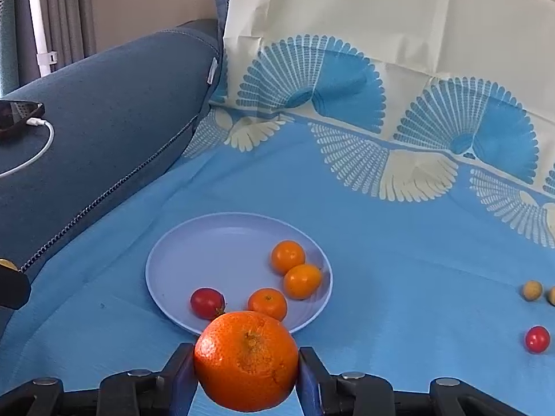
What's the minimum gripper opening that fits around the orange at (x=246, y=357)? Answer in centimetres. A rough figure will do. About 3 centimetres across.
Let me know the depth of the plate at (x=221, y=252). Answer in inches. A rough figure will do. The camera is 19 inches from the plate at (x=221, y=252).
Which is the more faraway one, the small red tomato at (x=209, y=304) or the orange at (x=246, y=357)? That would be the small red tomato.
